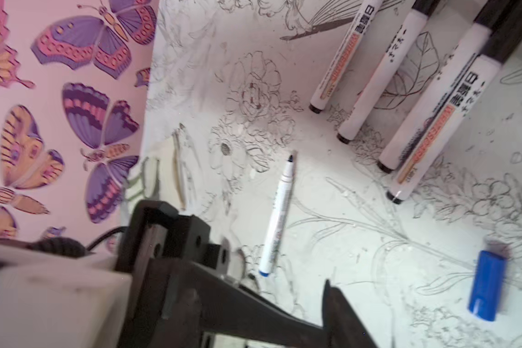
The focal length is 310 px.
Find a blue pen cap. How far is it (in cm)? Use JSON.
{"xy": [488, 284], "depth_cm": 17.6}
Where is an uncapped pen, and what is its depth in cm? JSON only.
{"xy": [277, 216], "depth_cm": 31.7}
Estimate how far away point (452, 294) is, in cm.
20.0
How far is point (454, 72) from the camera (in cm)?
19.4
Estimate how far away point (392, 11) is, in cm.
23.7
